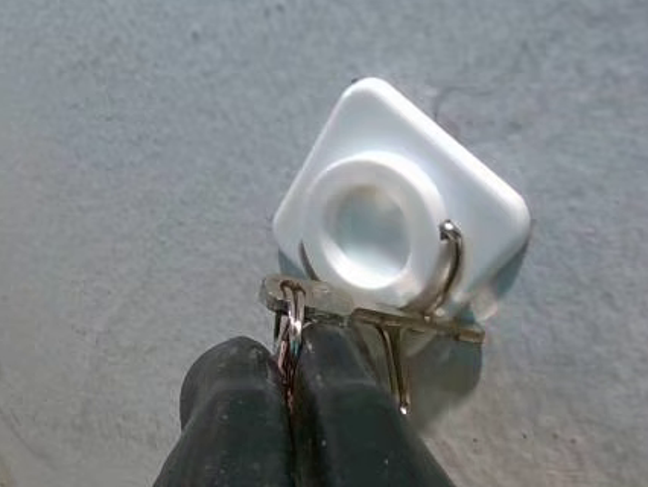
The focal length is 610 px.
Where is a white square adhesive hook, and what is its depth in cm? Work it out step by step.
Pixel: (391, 212)
Edge pixels: (312, 150), (481, 290)
Apparent size = sqrt((481 - 312)**2 + (290 - 150)**2) = 219 px
Real size ~ 4.2 cm
Depth = focal length * real size / apparent size = 610 * 4.2 / 219 = 11.7 cm
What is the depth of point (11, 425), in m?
0.289
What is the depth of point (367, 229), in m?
0.119
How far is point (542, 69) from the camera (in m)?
0.095
